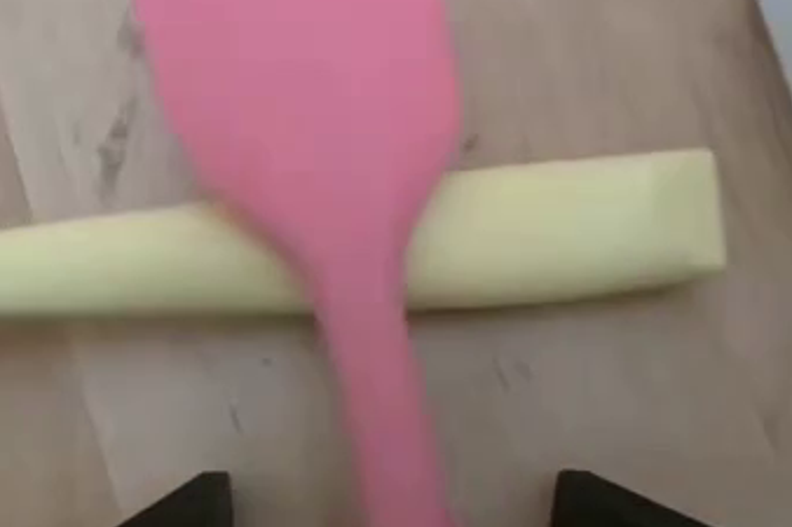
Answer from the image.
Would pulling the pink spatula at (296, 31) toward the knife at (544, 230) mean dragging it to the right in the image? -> Yes.
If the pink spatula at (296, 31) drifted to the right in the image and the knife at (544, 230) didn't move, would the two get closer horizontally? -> Yes.
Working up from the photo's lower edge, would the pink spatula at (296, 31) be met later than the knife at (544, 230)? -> Yes.
